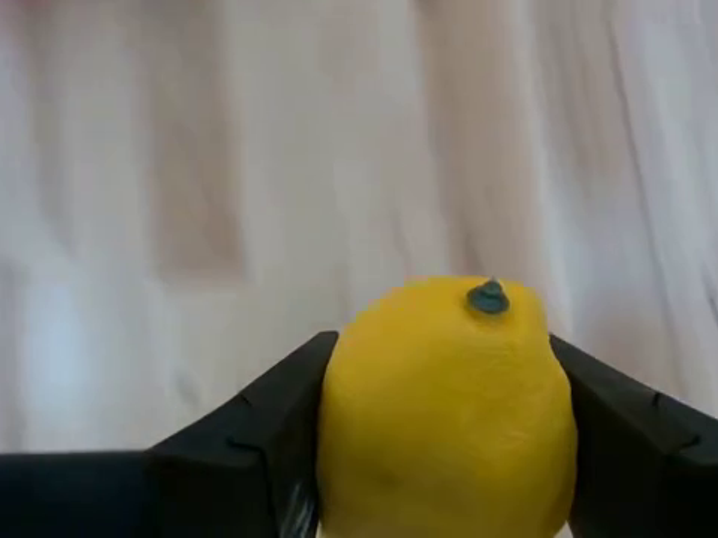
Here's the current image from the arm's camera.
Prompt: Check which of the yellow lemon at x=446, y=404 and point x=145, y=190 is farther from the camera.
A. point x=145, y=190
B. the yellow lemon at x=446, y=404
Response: A. point x=145, y=190

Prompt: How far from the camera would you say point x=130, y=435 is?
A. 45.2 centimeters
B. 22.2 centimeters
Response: B. 22.2 centimeters

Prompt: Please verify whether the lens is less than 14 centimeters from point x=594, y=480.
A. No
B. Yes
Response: B. Yes

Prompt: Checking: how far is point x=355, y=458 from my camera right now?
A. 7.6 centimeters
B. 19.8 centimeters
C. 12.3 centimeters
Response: A. 7.6 centimeters

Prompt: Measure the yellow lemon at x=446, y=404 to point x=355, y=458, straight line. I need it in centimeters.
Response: 1.7 centimeters

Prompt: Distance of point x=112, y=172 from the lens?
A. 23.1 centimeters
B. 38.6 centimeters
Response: A. 23.1 centimeters

